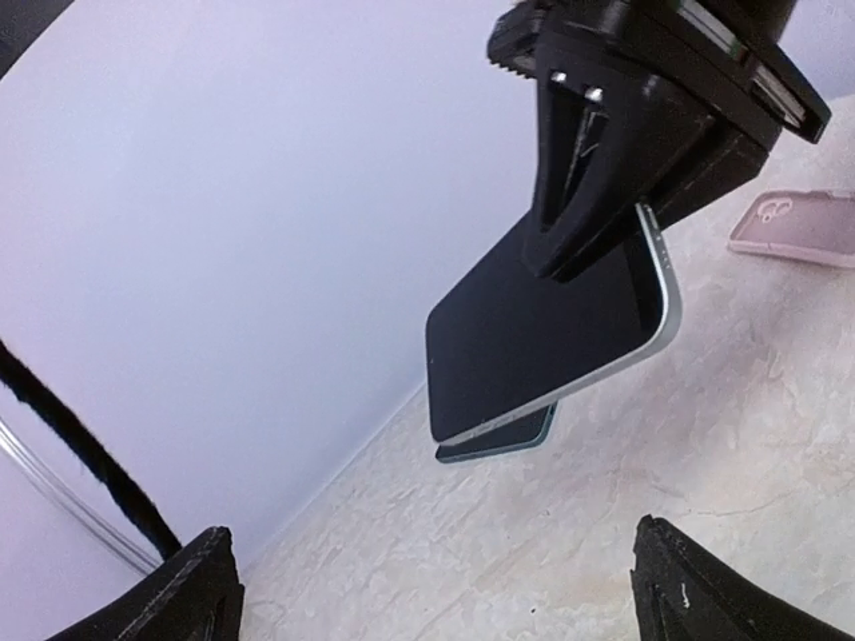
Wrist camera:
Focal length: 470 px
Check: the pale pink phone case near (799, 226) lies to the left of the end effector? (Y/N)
N
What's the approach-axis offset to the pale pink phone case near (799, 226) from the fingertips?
9.3 in
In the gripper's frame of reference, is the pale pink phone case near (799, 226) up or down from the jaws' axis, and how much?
up: 1.0 in
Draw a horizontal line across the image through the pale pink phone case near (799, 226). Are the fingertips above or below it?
below
